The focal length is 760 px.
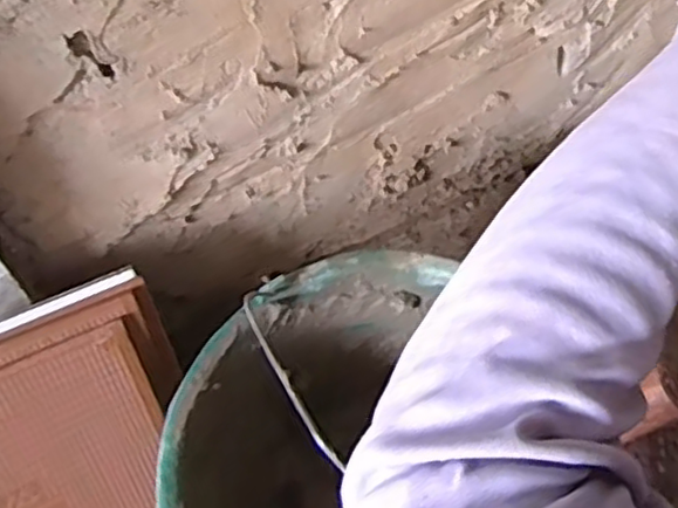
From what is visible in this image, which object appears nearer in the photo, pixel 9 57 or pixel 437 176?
pixel 9 57

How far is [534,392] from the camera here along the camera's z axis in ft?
0.735

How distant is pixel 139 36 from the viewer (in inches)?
16.24

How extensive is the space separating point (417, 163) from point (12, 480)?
0.380m

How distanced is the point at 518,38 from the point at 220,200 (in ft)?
0.859

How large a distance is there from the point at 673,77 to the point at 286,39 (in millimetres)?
252

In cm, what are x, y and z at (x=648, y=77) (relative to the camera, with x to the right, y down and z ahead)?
(12.3, -7.0, 28.6)

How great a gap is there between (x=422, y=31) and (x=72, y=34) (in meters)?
0.232

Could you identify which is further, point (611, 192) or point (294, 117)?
point (294, 117)

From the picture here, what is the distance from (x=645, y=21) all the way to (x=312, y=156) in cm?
32.8

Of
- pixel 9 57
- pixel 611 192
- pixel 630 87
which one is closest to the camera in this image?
pixel 611 192

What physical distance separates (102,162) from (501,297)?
1.035 ft

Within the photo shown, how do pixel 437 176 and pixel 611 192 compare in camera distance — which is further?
pixel 437 176

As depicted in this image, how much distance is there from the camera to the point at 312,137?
556mm

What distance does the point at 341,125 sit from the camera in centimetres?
55.9

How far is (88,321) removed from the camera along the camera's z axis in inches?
20.67

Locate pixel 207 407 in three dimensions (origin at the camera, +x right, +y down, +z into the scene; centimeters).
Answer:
(-8.0, 9.3, 50.1)

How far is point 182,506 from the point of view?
1.538ft

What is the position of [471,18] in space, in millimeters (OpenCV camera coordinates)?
(95, -171, 524)

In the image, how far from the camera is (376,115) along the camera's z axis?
1.867ft

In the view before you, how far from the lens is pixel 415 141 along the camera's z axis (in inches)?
25.06

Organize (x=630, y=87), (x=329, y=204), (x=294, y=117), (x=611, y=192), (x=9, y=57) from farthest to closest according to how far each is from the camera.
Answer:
(x=329, y=204), (x=294, y=117), (x=9, y=57), (x=630, y=87), (x=611, y=192)

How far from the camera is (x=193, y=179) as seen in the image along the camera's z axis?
0.535 metres
